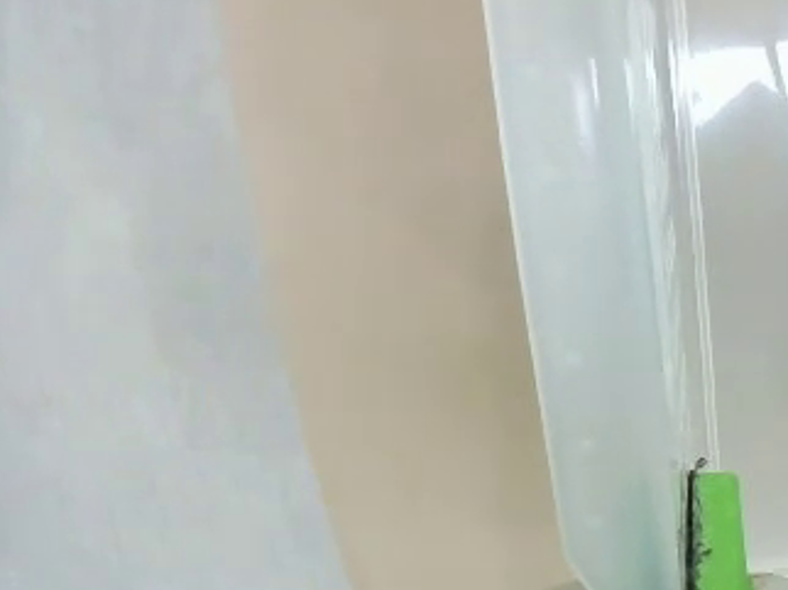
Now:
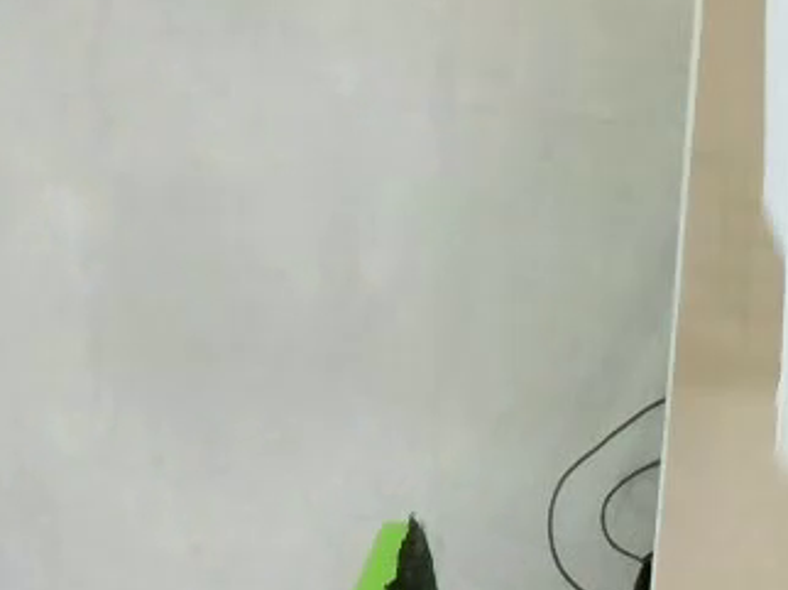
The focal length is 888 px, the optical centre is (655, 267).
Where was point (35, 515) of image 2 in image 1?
[143, 501]
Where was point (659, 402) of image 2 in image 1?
hidden
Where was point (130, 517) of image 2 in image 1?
[226, 489]
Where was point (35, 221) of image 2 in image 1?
[84, 230]
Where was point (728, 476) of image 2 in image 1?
[401, 547]
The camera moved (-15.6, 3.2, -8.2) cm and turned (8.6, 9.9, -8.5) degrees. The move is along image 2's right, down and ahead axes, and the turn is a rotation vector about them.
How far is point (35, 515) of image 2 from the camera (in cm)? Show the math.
Match in image 1: (143, 501)
Lens distortion: too large to triangulate
Depth ~ 122.7 cm
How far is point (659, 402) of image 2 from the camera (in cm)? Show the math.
Match in image 1: hidden, so can't triangulate
Depth ~ 118.7 cm
